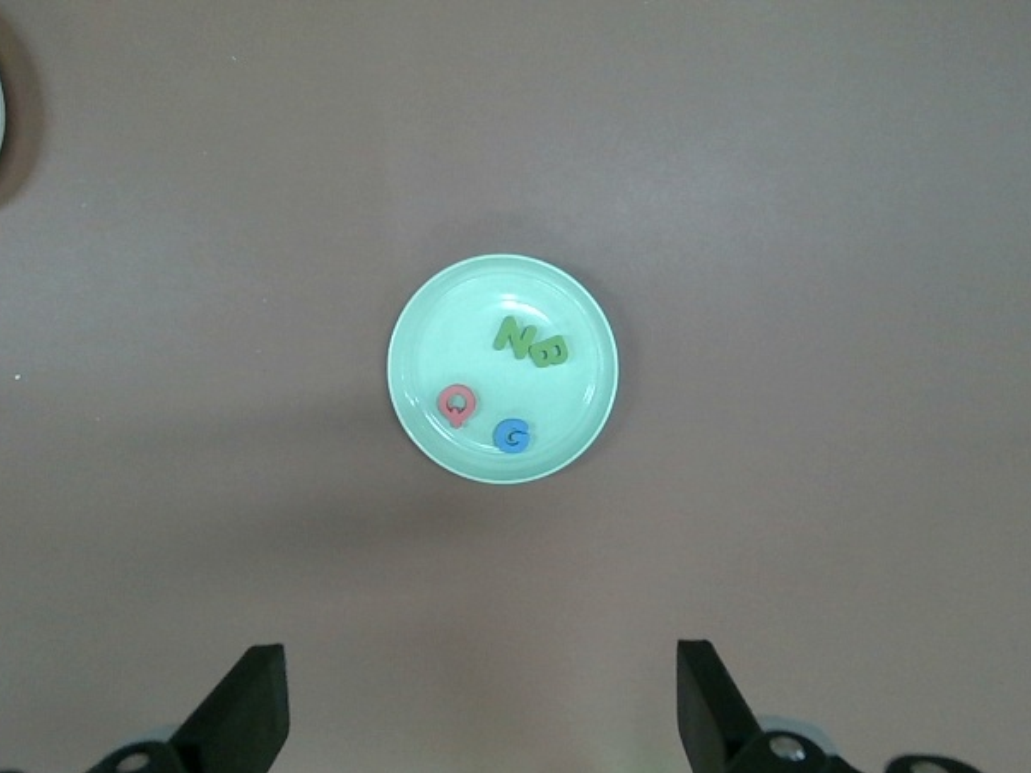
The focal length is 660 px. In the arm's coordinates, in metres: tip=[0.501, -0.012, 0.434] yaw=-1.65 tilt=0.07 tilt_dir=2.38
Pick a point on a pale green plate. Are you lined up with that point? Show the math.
Pale green plate: pixel (546, 385)
Going straight down, the gripper lands at: (529, 398)
Error right in the picture ≈ 0.015 m
Error up in the picture ≈ 0.011 m
Picture right, in the arm's axes = (cos(yaw), sin(yaw)) = (cos(-1.65), sin(-1.65)) = (-0.079, -0.997)
Picture up, in the arm's axes = (-sin(yaw), cos(yaw)) = (0.997, -0.079)
Move = error right × picture right + error up × picture up = 0.015 × (-0.079, -0.997) + 0.011 × (0.997, -0.079) = (0.010, -0.016) m
New position = tip + move = (0.501, -0.012) + (0.010, -0.016) = (0.511, -0.028) m
Length of the move = √(0.010² + (-0.016)²) = 0.019 m
Lined up (within 0.02 m)? 0.019 < 0.02, so yes
